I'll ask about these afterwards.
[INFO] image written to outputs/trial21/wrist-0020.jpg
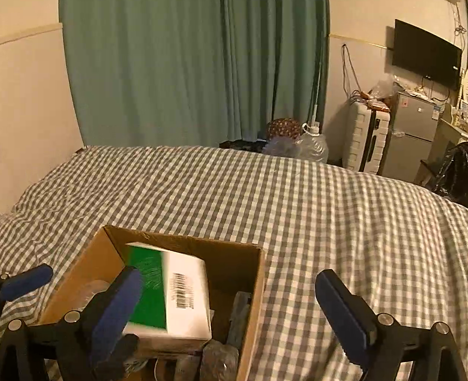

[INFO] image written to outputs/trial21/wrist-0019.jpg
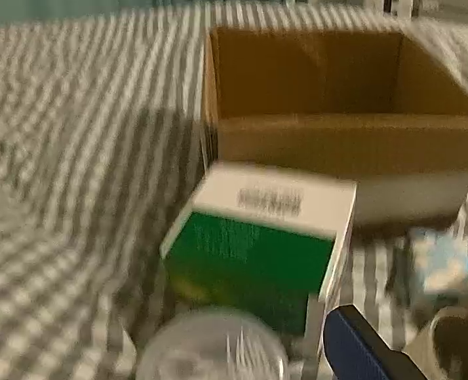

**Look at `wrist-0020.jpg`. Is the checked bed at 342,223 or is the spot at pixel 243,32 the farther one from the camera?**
Probably the spot at pixel 243,32.

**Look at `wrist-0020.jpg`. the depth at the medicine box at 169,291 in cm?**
The camera is 18.1 centimetres from the medicine box at 169,291.

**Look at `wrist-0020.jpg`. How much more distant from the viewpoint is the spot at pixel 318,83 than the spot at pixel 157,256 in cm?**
It's 163.4 centimetres farther away.

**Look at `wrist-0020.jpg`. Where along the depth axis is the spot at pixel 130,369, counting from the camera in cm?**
Roughly 19.5 centimetres.

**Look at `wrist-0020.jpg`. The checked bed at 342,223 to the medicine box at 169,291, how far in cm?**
Roughly 31.6 centimetres in a straight line.

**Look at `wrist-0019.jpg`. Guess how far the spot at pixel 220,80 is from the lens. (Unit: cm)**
Roughly 41.0 centimetres from the viewpoint.

